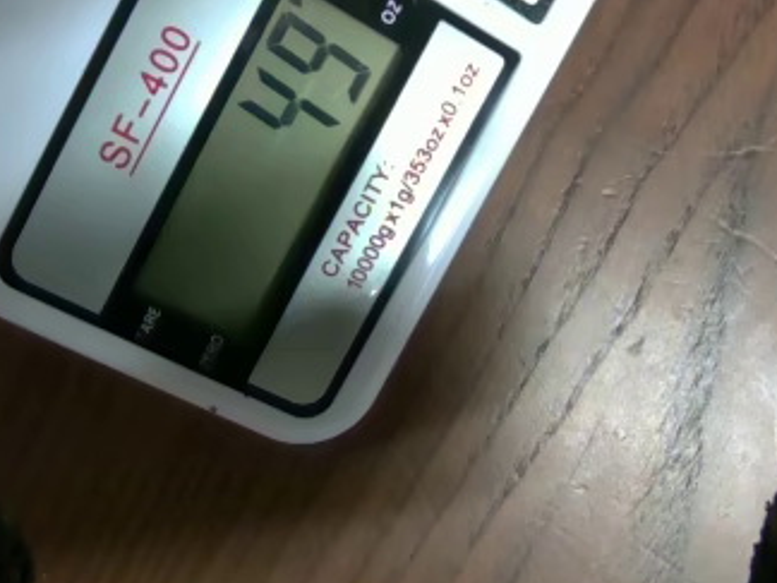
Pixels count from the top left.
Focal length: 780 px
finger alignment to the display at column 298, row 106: 1 centimeter to the left, 4 centimeters up
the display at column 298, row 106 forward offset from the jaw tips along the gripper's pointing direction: 5 centimeters
